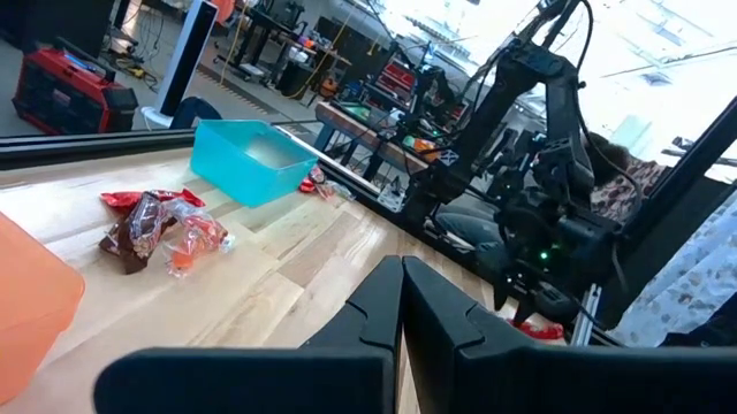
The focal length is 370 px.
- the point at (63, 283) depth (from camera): 18.4 centimetres.
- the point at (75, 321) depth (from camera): 24.1 centimetres.
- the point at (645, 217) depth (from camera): 67.7 centimetres.
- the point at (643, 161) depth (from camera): 398.9 centimetres.
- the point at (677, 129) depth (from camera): 410.4 centimetres.
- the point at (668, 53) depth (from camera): 401.9 centimetres.
